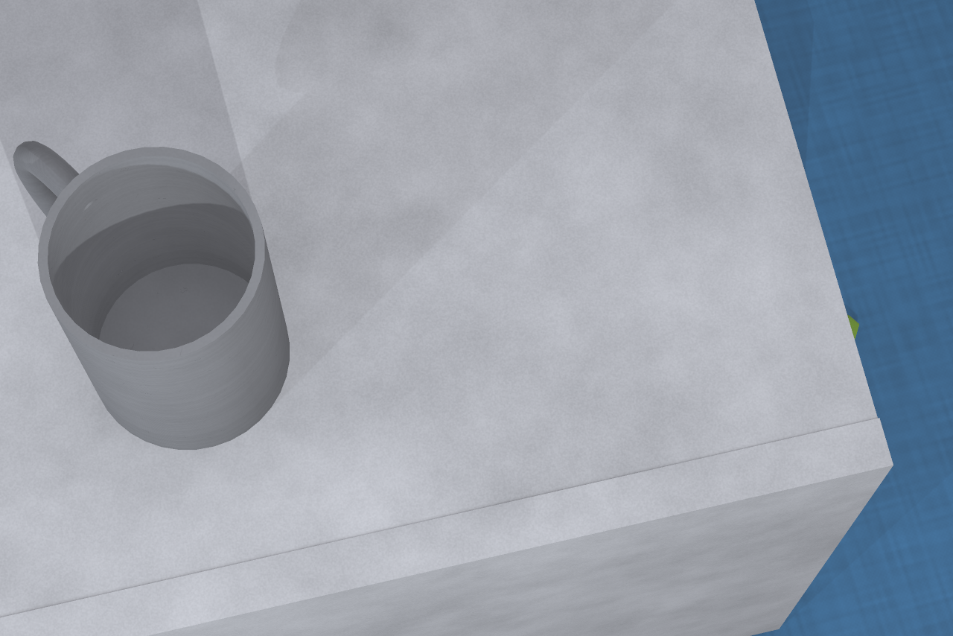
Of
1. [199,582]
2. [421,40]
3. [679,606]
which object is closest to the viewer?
[199,582]

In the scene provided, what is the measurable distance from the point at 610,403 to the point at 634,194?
78 mm

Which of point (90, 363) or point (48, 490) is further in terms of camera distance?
point (48, 490)

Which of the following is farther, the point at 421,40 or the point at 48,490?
the point at 421,40

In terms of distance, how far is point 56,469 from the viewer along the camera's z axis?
31.85 inches

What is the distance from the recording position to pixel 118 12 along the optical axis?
86.1 centimetres

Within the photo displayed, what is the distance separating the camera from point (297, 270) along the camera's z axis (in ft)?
2.727

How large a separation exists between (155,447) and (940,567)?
1.494ft

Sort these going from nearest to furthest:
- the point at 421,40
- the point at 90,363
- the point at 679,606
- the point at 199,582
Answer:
1. the point at 90,363
2. the point at 199,582
3. the point at 421,40
4. the point at 679,606

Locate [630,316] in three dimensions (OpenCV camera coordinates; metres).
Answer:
(0.054, -0.001, 0.827)

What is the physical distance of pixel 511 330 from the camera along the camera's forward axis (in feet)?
2.706

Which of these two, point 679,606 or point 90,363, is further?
point 679,606

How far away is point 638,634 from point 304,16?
32.7cm

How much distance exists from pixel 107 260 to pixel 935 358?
500mm

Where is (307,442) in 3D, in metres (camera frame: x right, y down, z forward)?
(-0.058, 0.043, 0.812)

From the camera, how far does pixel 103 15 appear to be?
861mm

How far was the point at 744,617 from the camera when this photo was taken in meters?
1.049

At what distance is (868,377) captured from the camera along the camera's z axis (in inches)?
45.09

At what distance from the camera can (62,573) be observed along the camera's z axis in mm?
798

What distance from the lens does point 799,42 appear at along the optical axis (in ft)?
3.934

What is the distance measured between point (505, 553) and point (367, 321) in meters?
0.096

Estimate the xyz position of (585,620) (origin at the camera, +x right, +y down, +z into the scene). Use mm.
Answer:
(44, 123, 962)

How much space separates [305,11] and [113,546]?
208 millimetres
